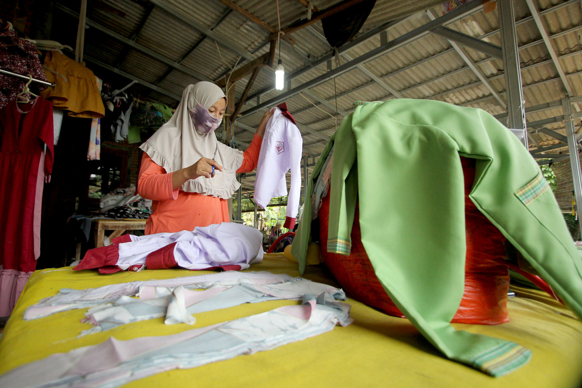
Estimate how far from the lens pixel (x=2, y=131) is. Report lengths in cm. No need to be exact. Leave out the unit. 224
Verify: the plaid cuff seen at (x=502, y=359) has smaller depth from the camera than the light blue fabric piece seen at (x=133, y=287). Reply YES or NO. YES
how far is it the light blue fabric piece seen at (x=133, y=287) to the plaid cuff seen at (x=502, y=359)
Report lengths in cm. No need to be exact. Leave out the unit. 81
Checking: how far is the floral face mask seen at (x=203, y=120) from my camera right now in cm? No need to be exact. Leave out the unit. 158
